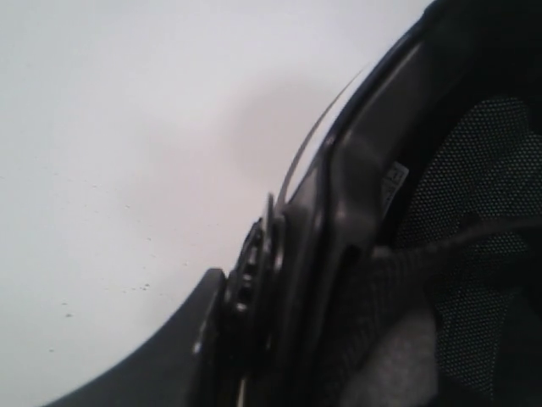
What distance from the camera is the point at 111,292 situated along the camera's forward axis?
2.172 feet

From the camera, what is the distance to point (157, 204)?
1.934 feet

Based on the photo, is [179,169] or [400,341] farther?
[179,169]

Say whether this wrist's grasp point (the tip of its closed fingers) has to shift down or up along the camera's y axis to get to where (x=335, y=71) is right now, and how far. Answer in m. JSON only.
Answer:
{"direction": "up", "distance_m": 0.170}

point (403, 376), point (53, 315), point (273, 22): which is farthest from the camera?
point (53, 315)

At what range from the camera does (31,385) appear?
0.760 metres

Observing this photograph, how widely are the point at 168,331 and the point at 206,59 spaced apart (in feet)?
1.498

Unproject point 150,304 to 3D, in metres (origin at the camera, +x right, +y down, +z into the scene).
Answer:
(-0.193, 0.191, 0.677)

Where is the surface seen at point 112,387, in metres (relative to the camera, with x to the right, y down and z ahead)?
(-0.024, 0.030, 0.063)

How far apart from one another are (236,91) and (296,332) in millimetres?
462

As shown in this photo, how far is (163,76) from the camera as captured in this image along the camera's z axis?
508 millimetres

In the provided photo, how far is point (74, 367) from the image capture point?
740 millimetres

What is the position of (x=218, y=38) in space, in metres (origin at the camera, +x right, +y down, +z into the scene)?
(-0.060, -0.172, 0.488)

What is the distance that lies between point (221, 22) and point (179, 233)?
0.981 feet

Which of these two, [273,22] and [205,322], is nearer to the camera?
[205,322]

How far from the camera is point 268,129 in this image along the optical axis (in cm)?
53.9

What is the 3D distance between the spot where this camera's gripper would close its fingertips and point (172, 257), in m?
0.540

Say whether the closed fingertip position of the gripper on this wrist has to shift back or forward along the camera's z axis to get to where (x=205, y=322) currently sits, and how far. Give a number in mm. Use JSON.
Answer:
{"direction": "back", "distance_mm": 35}

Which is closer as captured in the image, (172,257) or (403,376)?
(403,376)

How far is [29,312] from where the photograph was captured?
0.679 metres

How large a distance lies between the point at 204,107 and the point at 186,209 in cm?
15.3

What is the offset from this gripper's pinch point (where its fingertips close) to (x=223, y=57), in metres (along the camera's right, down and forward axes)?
(-0.055, -0.185, 0.378)

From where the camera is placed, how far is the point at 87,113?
527 mm

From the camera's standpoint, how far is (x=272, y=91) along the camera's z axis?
0.515 metres

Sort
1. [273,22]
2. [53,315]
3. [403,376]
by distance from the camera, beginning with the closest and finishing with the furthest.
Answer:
[403,376], [273,22], [53,315]

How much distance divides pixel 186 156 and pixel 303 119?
0.532 ft

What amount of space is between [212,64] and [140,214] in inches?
9.37
